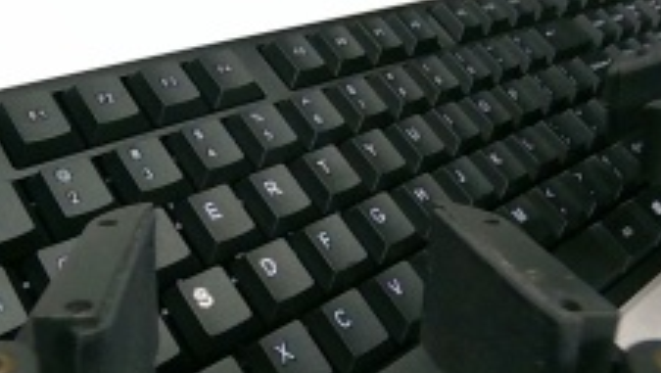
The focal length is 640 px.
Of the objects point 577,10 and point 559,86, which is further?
point 577,10

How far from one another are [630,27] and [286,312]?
0.246 meters

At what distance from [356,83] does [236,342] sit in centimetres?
9.7

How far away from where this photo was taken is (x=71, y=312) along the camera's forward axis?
2.69 inches

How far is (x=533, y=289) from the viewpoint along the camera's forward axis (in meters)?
0.077

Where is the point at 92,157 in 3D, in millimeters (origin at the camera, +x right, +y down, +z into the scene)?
(-58, -7, 149)

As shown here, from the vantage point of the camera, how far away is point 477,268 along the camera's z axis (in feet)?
0.289

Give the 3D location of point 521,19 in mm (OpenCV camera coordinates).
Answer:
(77, -69, 278)

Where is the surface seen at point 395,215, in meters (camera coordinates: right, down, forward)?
(0.017, 0.008, 0.176)

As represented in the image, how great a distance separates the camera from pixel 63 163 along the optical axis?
142 millimetres

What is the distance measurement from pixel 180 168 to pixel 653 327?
0.167 meters

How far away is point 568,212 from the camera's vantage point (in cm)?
21.1

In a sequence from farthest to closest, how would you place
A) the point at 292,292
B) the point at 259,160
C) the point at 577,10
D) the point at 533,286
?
the point at 577,10
the point at 259,160
the point at 292,292
the point at 533,286

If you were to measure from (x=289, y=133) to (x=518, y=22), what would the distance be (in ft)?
0.467

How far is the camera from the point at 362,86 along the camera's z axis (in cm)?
20.4

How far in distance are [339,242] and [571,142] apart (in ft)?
0.368

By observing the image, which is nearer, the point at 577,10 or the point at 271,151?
the point at 271,151

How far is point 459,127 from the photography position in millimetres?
213

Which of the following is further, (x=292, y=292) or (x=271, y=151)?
(x=271, y=151)

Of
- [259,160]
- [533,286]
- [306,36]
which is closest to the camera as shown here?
[533,286]

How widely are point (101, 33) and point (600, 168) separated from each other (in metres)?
0.176

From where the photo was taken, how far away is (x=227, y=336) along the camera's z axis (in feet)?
0.445

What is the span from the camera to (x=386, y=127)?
20.5 centimetres
